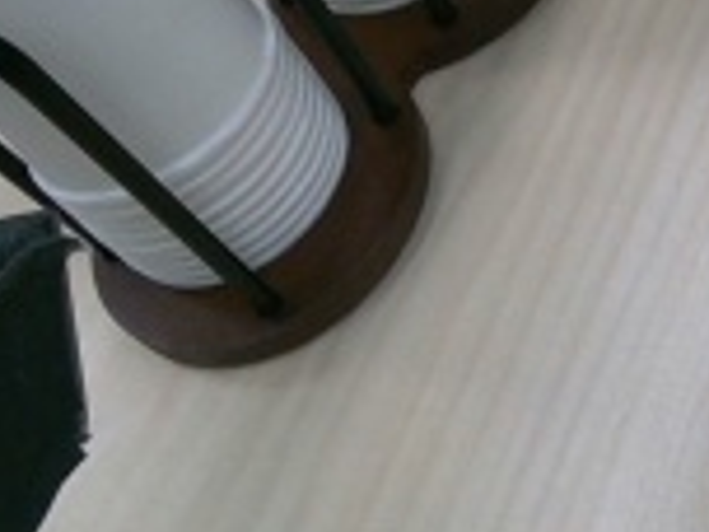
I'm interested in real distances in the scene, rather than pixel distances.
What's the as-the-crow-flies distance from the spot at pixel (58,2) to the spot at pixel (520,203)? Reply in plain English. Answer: Just about 12.4 centimetres.
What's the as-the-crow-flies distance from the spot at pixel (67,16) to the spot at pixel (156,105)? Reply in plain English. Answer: Just about 2.9 centimetres.
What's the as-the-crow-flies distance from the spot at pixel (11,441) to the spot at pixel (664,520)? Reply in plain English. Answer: Just about 16.3 centimetres.
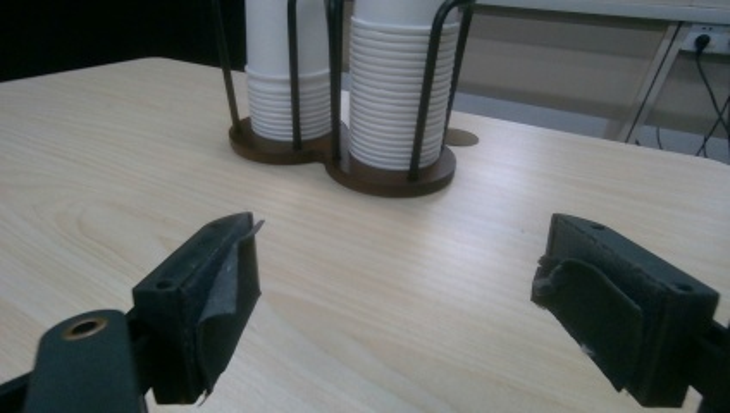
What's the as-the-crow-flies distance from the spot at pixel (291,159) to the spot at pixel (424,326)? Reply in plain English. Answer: Just about 18.4 centimetres.
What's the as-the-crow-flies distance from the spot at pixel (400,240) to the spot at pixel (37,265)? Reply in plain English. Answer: Just about 20.5 centimetres.
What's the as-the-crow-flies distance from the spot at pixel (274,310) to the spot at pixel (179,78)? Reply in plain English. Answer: Just about 45.0 centimetres.
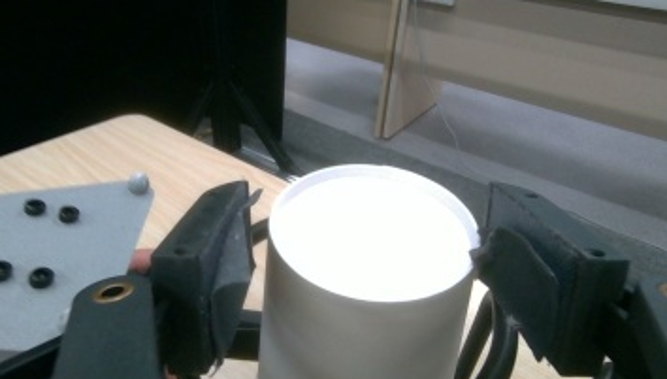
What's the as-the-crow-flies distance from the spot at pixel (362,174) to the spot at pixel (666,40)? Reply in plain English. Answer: Just about 145.2 centimetres.
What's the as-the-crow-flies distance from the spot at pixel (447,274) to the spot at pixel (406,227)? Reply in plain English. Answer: Just about 1.6 centimetres.
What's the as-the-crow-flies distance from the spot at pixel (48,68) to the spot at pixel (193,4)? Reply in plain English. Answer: Just about 44.8 centimetres.
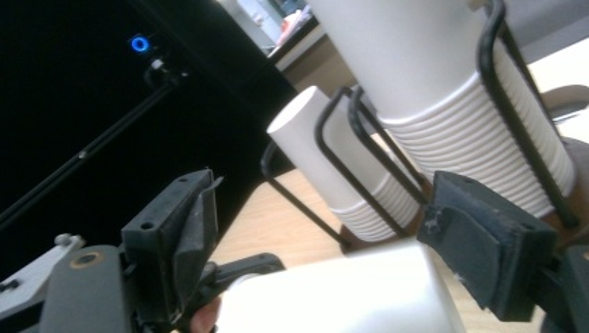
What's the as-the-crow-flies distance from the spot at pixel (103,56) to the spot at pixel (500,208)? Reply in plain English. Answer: Just about 155.6 centimetres.
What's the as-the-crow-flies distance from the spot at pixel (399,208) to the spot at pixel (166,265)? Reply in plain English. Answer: Just about 21.0 centimetres.
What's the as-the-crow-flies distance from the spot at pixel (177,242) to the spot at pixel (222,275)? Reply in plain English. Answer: Just about 11.0 centimetres.
